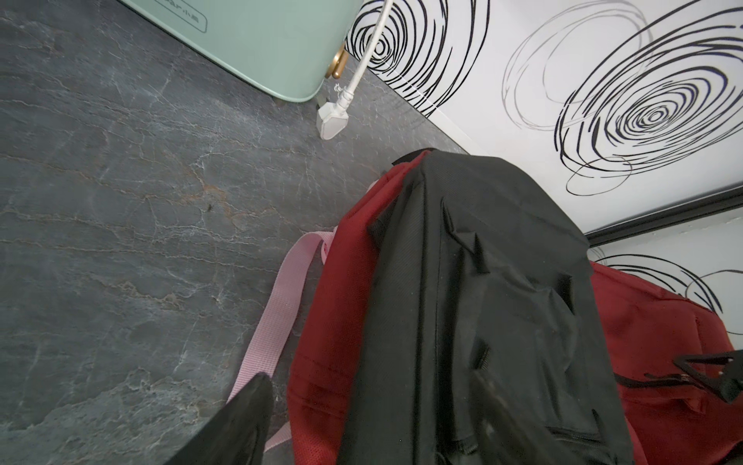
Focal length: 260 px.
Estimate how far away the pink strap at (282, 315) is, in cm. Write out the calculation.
Real size ~ 2.5 cm
Edges: (265, 308), (294, 321)
Size in pixels = sqrt((294 - 265)**2 + (321 - 308)**2) = 32 px
Distance = focal length * real size / size in pixels = 260 * 2.5 / 32 = 20.3 cm
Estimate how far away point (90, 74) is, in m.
0.185
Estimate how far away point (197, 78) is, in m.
0.231
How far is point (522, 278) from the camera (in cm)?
25.1
